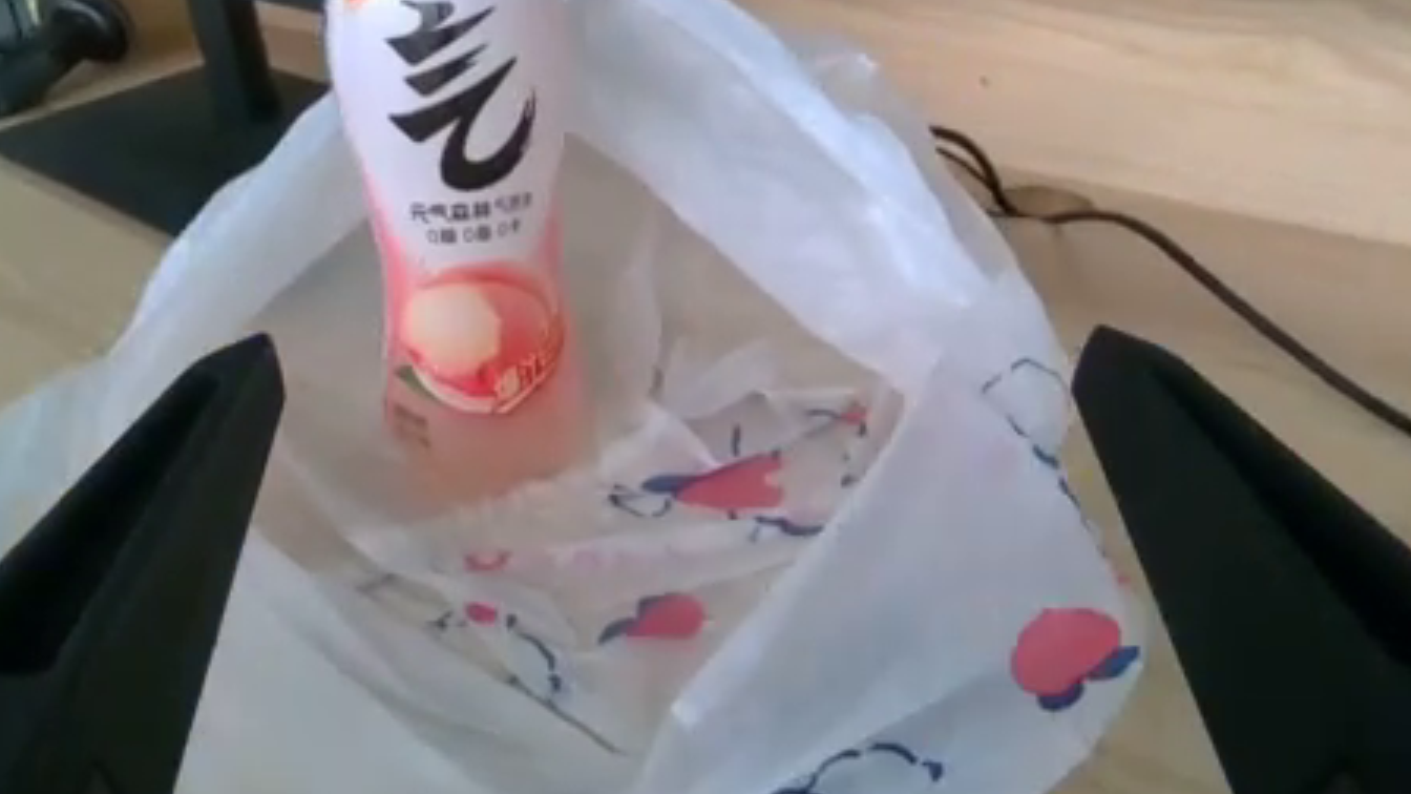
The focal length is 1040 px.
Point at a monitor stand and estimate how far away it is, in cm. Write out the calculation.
Location: (143, 149)
Endpoints: (76, 189), (255, 31)
Size in the image = √((255 - 76)² + (189 - 31)²) = 239 px
Physical size ≈ 13.8 cm
Distance = focal length · physical size / size in the image = 1040 · 13.8 / 239 = 60.1 cm
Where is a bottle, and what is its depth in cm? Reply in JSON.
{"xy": [448, 58], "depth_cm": 25.8}
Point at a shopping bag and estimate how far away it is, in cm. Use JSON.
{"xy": [710, 685], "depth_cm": 24.6}
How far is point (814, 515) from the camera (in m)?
0.332
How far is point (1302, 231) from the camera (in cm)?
51.0
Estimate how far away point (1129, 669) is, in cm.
24.3
